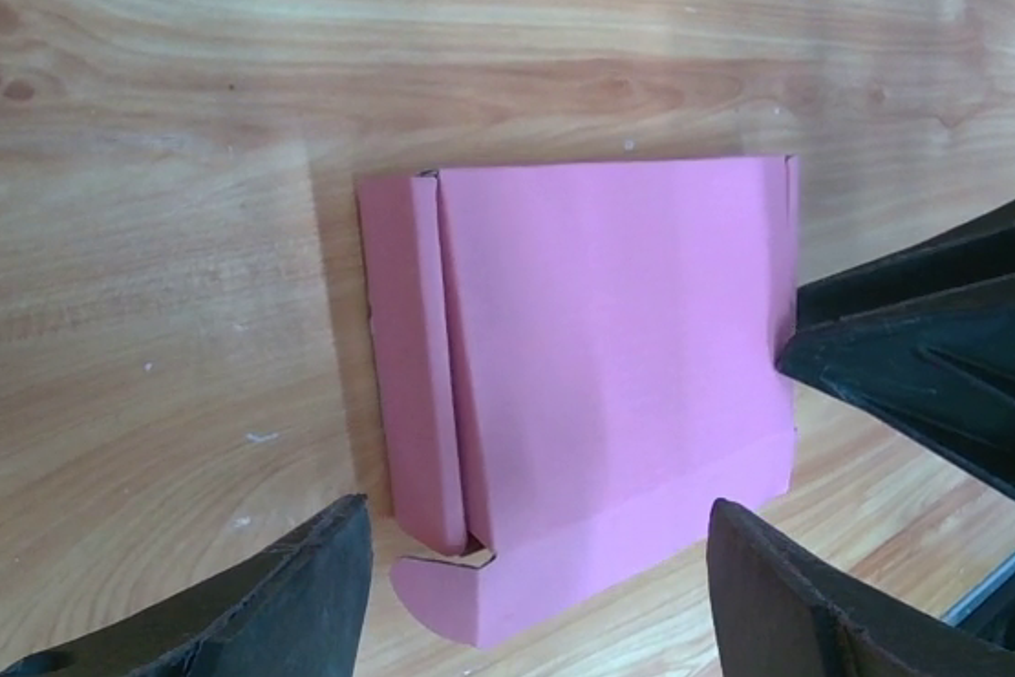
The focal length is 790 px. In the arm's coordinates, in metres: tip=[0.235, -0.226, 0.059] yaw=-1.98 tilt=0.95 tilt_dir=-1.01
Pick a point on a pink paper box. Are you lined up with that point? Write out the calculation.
Pink paper box: at (580, 284)
Spot straight below the gripper: (463, 487)
Gap right in the image ≈ 0.029 m
Gap up in the image ≈ 0.043 m
Image right, in the arm's axes = (cos(yaw), sin(yaw)) = (cos(-1.98), sin(-1.98)) = (-0.398, -0.917)
Image up, in the arm's axes = (-sin(yaw), cos(yaw)) = (0.917, -0.398)
Move = gap right · image right + gap up · image up = 0.029 · (-0.398, -0.917) + 0.043 · (0.917, -0.398) = (0.028, -0.044) m
Goal = tip + move = (0.235, -0.226) + (0.028, -0.044) = (0.263, -0.270) m
Distance to move = √(0.028² + (-0.044)²) = 0.052 m
Lined up (within 0.02 m)? 0.052 ≥ 0.02, so no
